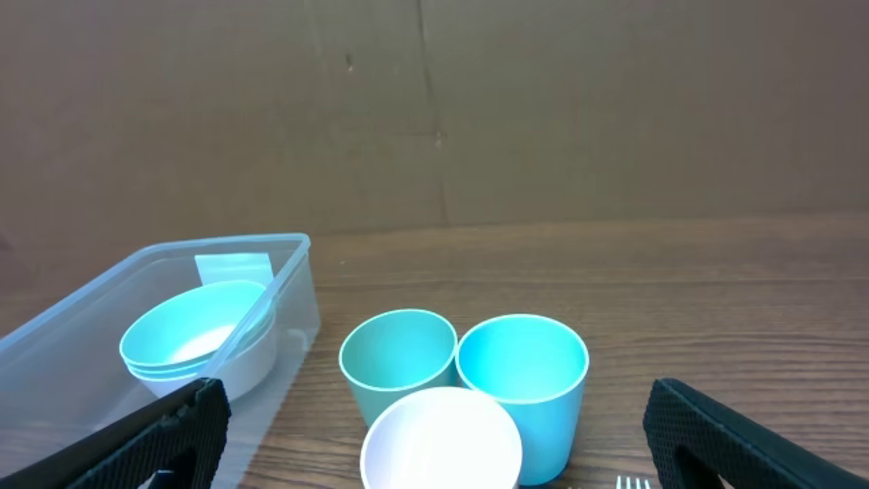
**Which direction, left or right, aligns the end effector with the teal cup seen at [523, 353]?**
Right

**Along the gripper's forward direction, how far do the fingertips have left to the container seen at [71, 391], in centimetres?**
19.6 cm

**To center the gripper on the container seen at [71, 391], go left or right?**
Left

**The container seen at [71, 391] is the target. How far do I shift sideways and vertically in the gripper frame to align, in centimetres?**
Left by 29.1 cm, down by 18.5 cm

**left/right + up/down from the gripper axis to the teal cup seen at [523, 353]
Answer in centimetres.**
Right by 6.1 cm, down by 11.9 cm

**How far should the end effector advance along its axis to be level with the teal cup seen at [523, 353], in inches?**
6.5 in

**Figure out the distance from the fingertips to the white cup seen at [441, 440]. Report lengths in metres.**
0.145 m

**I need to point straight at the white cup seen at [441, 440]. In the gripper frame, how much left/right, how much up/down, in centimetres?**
Right by 0.5 cm, down by 11.3 cm

